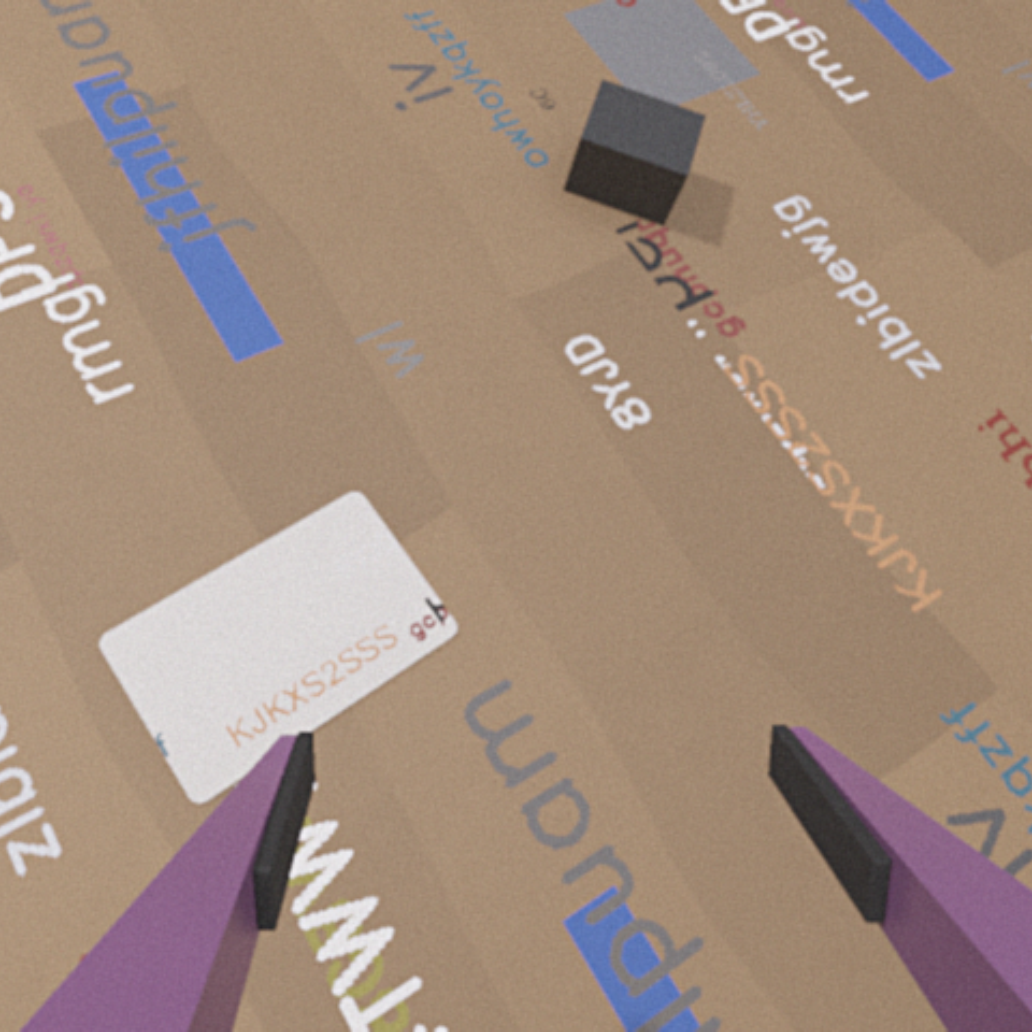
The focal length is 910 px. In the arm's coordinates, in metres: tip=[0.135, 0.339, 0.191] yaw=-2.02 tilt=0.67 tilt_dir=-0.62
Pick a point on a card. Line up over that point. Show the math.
Card: pixel (276, 641)
Where the gripper would land if lowered straight down: (449, 822)
Offset right in the picture ≈ -0.049 m
Offset up in the picture ≈ 0.049 m
Picture right, in the arm's axes = (cos(yaw), sin(yaw)) = (cos(-2.02), sin(-2.02)) = (-0.434, -0.901)
Picture up, in the arm's axes = (-sin(yaw), cos(yaw)) = (0.901, -0.434)
Move = offset right × picture right + offset up × picture up = -0.049 × (-0.434, -0.901) + 0.049 × (0.901, -0.434) = (0.065, 0.023) m
New position = tip + move = (0.135, 0.339) + (0.065, 0.023) = (0.200, 0.362) m
Length of the move = √(0.065² + 0.023²) = 0.069 m
Lined up already (within 0.02 m)? 0.069 ≥ 0.02, so no
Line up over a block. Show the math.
Block: pixel (635, 153)
Where the gripper would land if lowered straight down: (449, 822)
Offset right in the picture ≈ 0.064 m
Offset up in the picture ≈ 0.220 m
Picture right, in the arm's axes = (cos(yaw), sin(yaw)) = (cos(-2.02), sin(-2.02)) = (-0.434, -0.901)
Picture up, in the arm's axes = (-sin(yaw), cos(yaw)) = (0.901, -0.434)
Move = offset right × picture right + offset up × picture up = 0.064 × (-0.434, -0.901) + 0.220 × (0.901, -0.434) = (0.170, -0.153) m
New position = tip + move = (0.135, 0.339) + (0.170, -0.153) = (0.305, 0.186) m
Length of the move = √(0.170² + (-0.153)²) = 0.229 m
Lined up already (within 0.02 m)? 0.229 ≥ 0.02, so no
